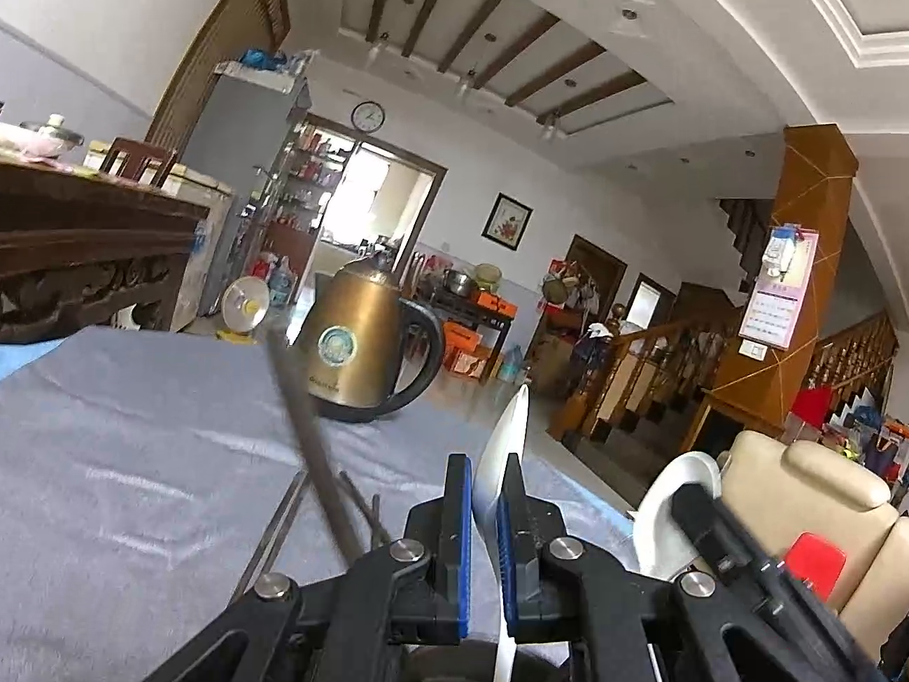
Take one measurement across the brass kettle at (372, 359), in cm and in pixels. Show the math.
Physical span ≈ 19.6 cm
Edges: (313, 304), (414, 398)
Span in the image = sqrt((414 - 313)^2 + (398 - 304)^2) = 138 px
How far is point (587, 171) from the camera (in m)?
4.804
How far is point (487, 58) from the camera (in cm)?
296.8
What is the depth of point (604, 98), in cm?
290.5
